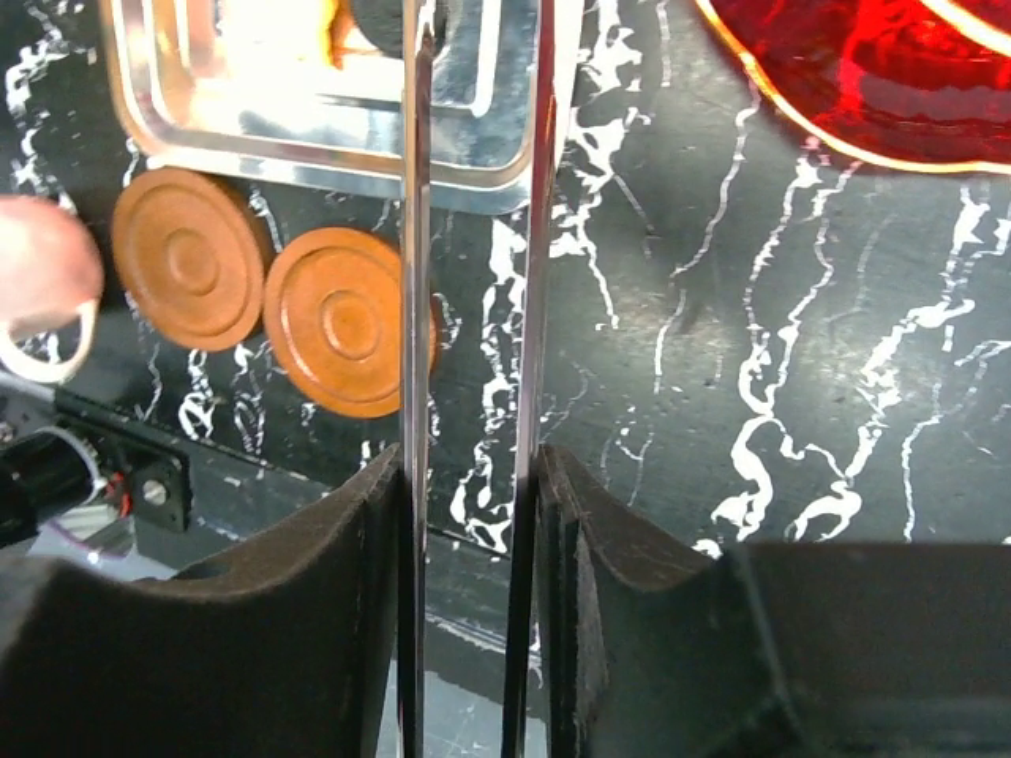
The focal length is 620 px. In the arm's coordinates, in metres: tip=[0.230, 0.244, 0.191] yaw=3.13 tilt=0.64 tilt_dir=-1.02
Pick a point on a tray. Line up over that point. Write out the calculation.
Tray: at (212, 98)
Going straight down, the gripper lands at: (614, 305)
Error right in the picture: about -0.225 m
Error up in the picture: about 0.097 m
Picture right, in the arm's axes = (cos(yaw), sin(yaw)) = (cos(3.13), sin(3.13)) = (-1.000, 0.012)
Picture up, in the arm's axes = (-sin(yaw), cos(yaw)) = (-0.012, -1.000)
Move = error right * picture right + error up * picture up = -0.225 * (-1.000, 0.012) + 0.097 * (-0.012, -1.000) = (0.224, -0.100) m
New position = tip + move = (0.230, 0.244) + (0.224, -0.100) = (0.454, 0.144) m
Distance to move = sqrt(0.224^2 + (-0.100)^2) = 0.245 m
Lined up before the move (within 0.02 m)? 0.245 >= 0.02, so no
